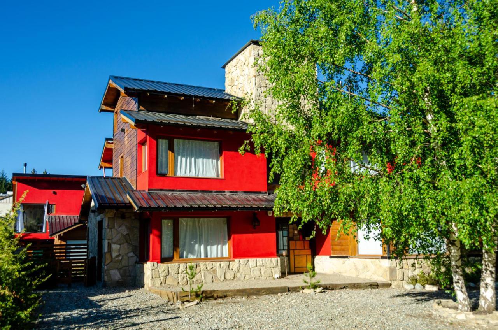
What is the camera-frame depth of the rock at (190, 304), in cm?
1078.1
